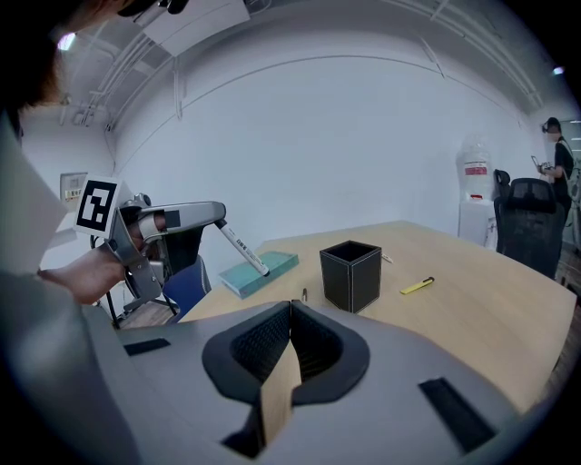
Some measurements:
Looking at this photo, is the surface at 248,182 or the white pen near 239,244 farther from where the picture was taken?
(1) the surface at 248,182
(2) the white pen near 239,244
(1) the surface at 248,182

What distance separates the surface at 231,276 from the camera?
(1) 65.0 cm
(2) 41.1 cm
(2) 41.1 cm

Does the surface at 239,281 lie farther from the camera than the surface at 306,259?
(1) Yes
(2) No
(2) No

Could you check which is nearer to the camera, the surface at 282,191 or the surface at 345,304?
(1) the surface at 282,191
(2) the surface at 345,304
(2) the surface at 345,304

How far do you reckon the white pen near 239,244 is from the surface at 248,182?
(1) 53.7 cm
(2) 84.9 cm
(2) 84.9 cm

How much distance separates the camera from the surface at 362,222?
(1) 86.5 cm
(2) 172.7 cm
(1) 86.5 cm

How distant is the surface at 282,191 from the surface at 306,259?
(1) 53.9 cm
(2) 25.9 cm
(1) 53.9 cm

